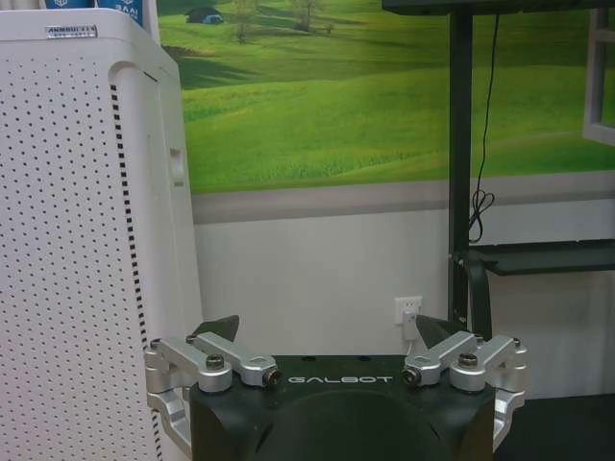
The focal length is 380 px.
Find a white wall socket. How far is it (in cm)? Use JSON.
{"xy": [413, 303], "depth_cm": 114.0}
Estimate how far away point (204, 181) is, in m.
1.06
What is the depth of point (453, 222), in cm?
99.3
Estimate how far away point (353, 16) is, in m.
1.01
